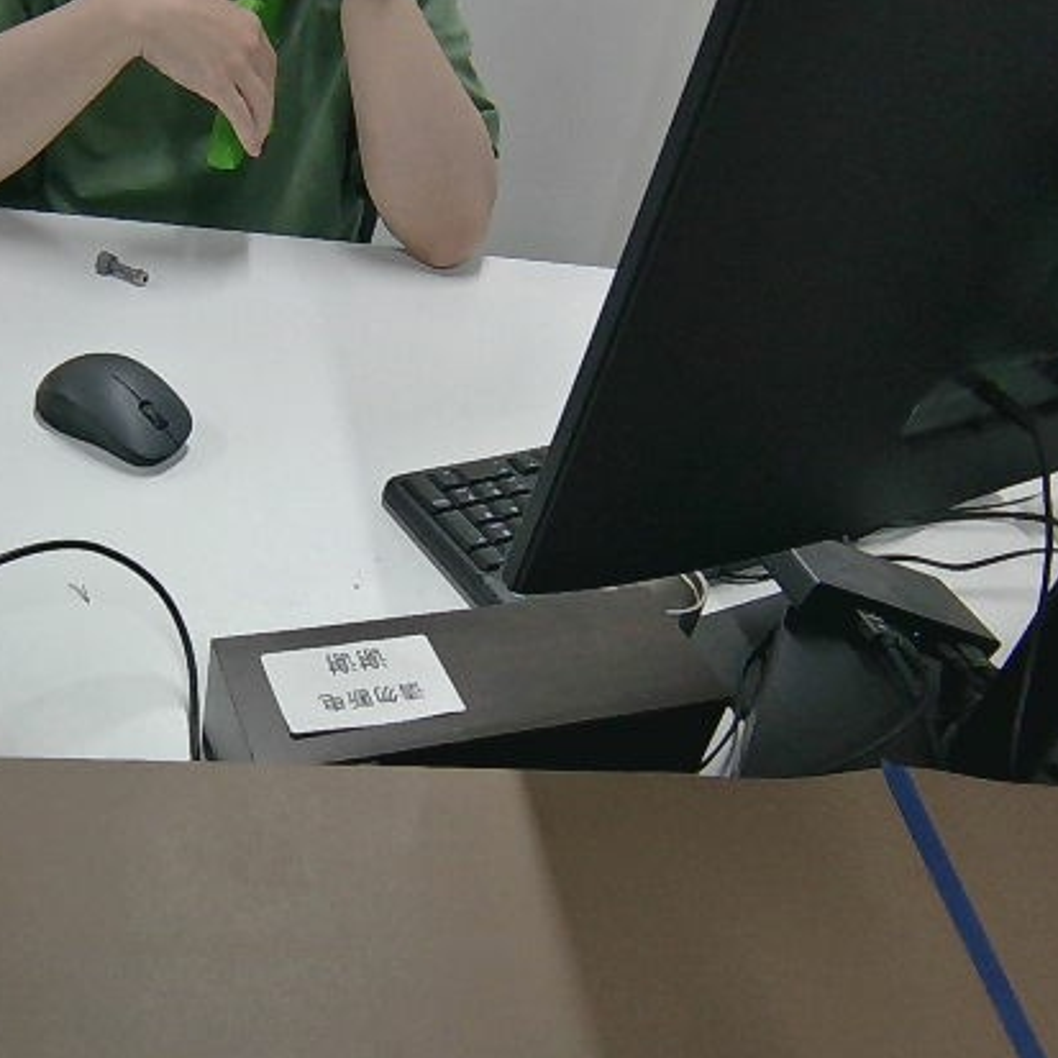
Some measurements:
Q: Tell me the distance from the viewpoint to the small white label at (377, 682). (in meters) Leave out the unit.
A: 0.514
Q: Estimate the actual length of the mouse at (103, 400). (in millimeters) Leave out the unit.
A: 96
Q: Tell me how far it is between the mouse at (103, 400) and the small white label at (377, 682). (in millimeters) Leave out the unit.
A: 310
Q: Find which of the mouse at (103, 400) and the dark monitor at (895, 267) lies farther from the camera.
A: mouse
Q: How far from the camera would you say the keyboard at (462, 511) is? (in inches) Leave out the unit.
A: 28.0
